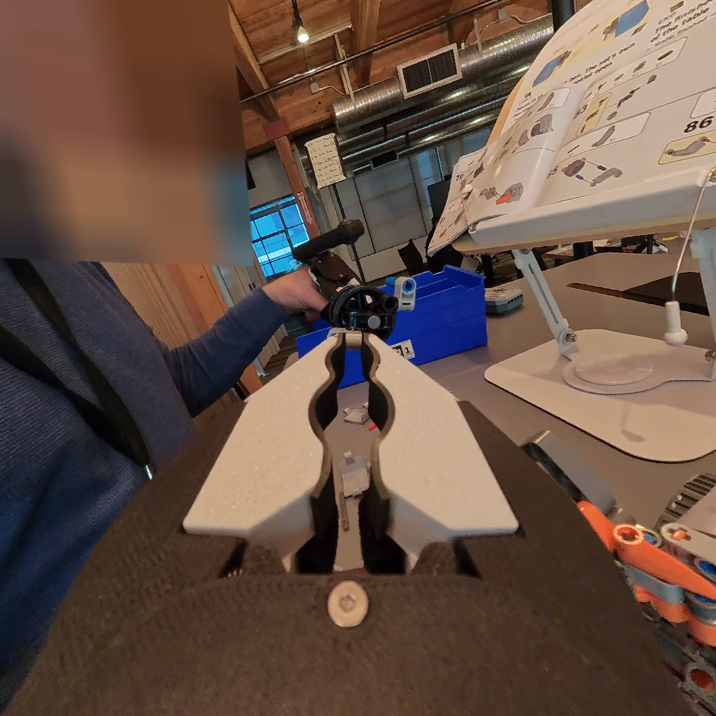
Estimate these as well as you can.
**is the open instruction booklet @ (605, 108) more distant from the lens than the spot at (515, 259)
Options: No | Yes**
No

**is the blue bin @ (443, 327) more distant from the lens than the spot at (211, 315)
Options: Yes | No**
No

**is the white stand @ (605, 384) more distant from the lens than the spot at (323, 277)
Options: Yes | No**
No

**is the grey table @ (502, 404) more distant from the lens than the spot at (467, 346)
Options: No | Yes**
No

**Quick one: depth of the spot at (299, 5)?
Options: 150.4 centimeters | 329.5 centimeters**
329.5 centimeters

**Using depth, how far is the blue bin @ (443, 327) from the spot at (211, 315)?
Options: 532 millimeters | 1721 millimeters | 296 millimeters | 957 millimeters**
532 millimeters

